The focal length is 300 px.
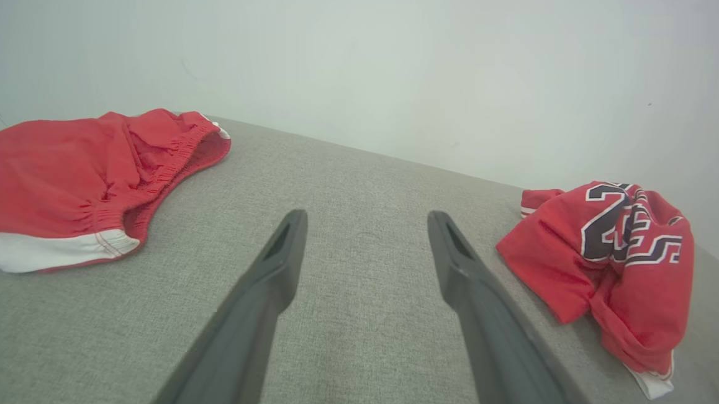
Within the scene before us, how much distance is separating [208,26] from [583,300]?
71.7 centimetres

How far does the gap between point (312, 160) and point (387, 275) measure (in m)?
0.213

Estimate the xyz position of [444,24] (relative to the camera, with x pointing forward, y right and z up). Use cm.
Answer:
(57.2, 16.1, 33.6)

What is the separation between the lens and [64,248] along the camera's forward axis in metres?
0.192

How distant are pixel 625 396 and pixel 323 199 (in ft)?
1.014

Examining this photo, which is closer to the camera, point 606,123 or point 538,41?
point 538,41

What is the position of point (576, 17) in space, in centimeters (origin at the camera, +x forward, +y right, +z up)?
(56.5, 41.4, 35.3)

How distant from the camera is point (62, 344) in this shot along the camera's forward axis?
0.544ft

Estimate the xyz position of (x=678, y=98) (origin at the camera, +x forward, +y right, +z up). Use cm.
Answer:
(63.3, 70.0, 22.8)

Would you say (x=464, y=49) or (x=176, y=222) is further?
(x=464, y=49)

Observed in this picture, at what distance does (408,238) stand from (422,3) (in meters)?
0.480

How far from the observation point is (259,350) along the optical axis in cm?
6.6

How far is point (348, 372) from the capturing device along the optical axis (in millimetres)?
190

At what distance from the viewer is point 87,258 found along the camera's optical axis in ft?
0.652

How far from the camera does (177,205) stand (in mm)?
274

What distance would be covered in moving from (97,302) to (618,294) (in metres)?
0.389

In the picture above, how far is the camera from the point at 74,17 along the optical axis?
559 millimetres

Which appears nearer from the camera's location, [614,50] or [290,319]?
[290,319]

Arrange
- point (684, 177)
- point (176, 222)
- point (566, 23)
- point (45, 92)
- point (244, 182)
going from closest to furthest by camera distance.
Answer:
1. point (176, 222)
2. point (244, 182)
3. point (566, 23)
4. point (45, 92)
5. point (684, 177)

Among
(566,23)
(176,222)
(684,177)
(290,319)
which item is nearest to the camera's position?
(290,319)

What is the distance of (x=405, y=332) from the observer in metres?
0.218

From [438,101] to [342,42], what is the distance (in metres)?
0.227

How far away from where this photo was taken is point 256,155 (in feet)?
1.266
